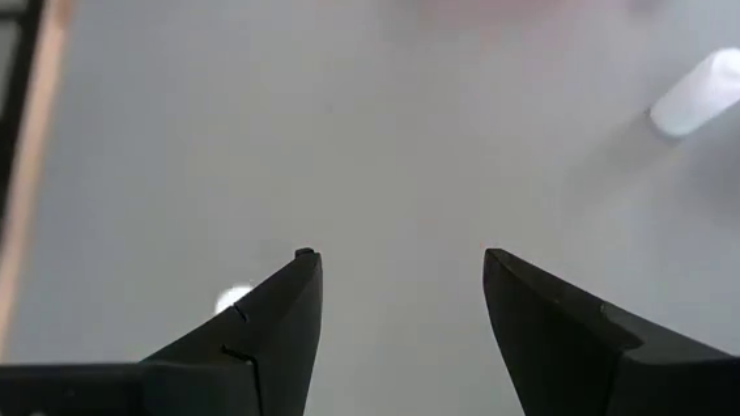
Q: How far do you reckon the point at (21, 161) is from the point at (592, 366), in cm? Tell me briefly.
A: ~39.4 centimetres
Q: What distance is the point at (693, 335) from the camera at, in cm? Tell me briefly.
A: Around 26.4 centimetres.
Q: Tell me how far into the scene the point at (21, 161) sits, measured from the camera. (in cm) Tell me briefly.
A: Estimated at 31.7 centimetres.
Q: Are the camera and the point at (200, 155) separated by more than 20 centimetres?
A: yes
